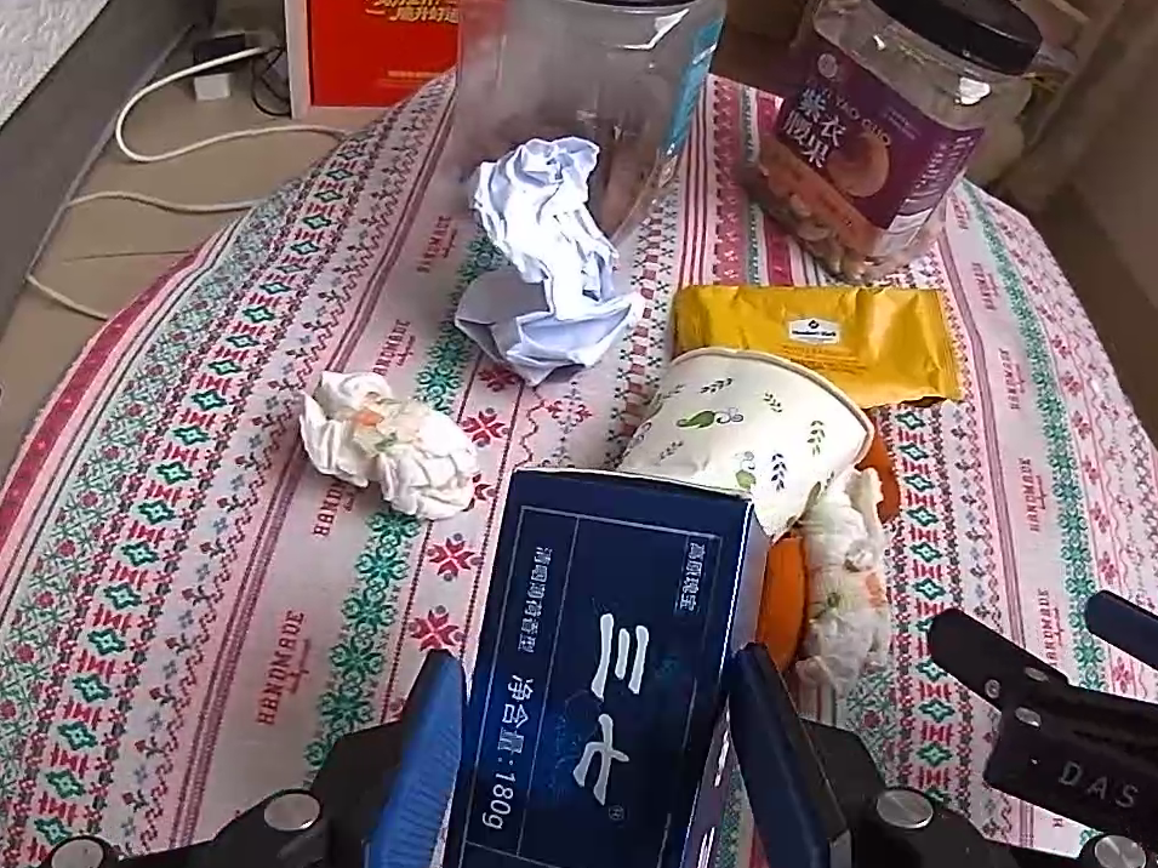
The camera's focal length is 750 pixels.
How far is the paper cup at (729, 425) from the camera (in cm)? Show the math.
Real size ~ 7.4 cm
Endpoints: (657, 394), (840, 474)
Size in pixels = sqrt((840 - 657)**2 + (474 - 394)**2) = 200 px
Distance = focal length * real size / size in pixels = 750 * 7.4 / 200 = 27.8 cm
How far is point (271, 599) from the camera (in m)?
0.243
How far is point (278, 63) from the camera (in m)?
0.789
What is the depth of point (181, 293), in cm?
31.2
